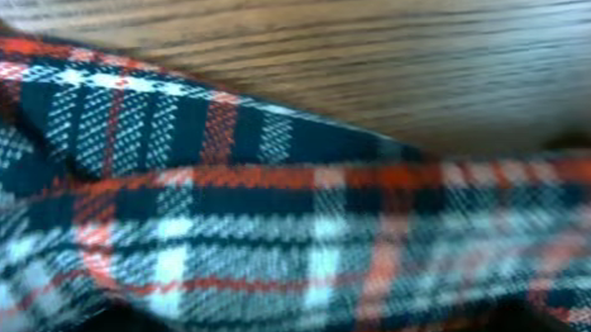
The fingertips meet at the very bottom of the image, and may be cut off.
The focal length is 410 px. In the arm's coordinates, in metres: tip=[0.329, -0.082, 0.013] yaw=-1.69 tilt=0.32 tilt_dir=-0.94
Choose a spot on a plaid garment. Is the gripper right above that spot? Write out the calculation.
Plaid garment: pixel (322, 250)
Where the gripper would land: (319, 310)
Offset right in the image ~ 0.001 m
Offset up in the image ~ 0.015 m
Image right, in the arm's axes = (cos(yaw), sin(yaw)) = (cos(-1.69), sin(-1.69)) = (-0.119, -0.993)
Image up, in the arm's axes = (-sin(yaw), cos(yaw)) = (0.993, -0.119)
Move = offset right * image right + offset up * image up = 0.001 * (-0.119, -0.993) + 0.015 * (0.993, -0.119) = (0.015, -0.003) m
Target = tip + move = (0.329, -0.082) + (0.015, -0.003) = (0.344, -0.085) m
Distance to move = sqrt(0.015**2 + (-0.003)**2) = 0.015 m
Lined up (within 0.02 m)? 0.015 < 0.02, so yes
